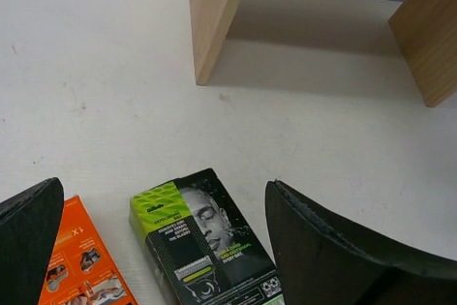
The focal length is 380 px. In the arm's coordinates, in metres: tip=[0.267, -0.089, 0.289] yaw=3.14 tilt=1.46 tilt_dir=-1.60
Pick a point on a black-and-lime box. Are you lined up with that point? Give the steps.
Black-and-lime box: pixel (204, 250)
Where the gripper would land, going straight down: (123, 295)
Gap right in the image ≈ 0.071 m
Gap up in the image ≈ 0.041 m
Image right, in the arm's axes = (cos(yaw), sin(yaw)) = (cos(3.14), sin(3.14)) = (-1.000, 0.002)
Image up, in the arm's axes = (-sin(yaw), cos(yaw)) = (-0.002, -1.000)
Move = gap right × image right + gap up × image up = 0.071 × (-1.000, 0.002) + 0.041 × (-0.002, -1.000) = (-0.071, -0.041) m
Goal = tip + move = (0.267, -0.089) + (-0.071, -0.041) = (0.196, -0.130) m
Length of the move = √((-0.071)² + (-0.041)²) = 0.082 m
Lined up (within 0.02 m)? 0.082 ≥ 0.02, so no
